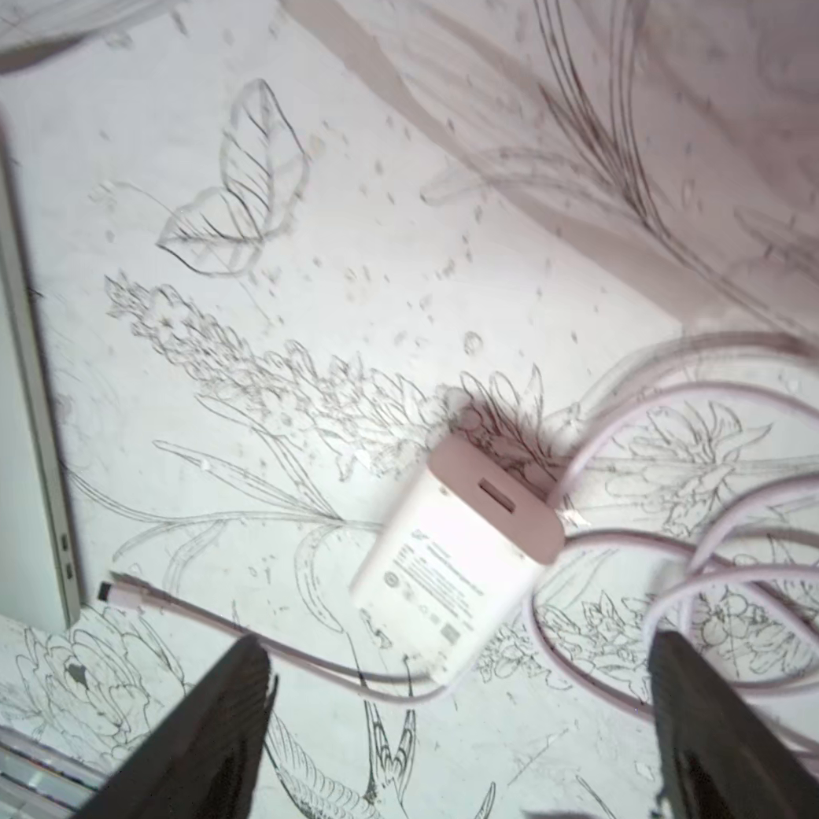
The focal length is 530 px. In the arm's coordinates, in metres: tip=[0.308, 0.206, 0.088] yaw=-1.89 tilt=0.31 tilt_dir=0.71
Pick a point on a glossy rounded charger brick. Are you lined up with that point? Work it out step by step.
Glossy rounded charger brick: at (449, 555)
Spot straight below the gripper: (528, 457)
Offset right in the image ~ -0.018 m
Offset up in the image ~ -0.019 m
Image right, in the arm's axes = (cos(yaw), sin(yaw)) = (cos(-1.89), sin(-1.89)) = (-0.314, -0.949)
Image up, in the arm's axes = (-sin(yaw), cos(yaw)) = (0.949, -0.314)
Move = offset right * image right + offset up * image up = -0.018 * (-0.314, -0.949) + (-0.019) * (0.949, -0.314) = (-0.012, 0.023) m
Goal = tip + move = (0.308, 0.206) + (-0.012, 0.023) = (0.296, 0.229) m
Distance to move = sqrt((-0.012)**2 + 0.023**2) = 0.026 m
Lined up (within 0.02 m)? 0.026 >= 0.02, so no
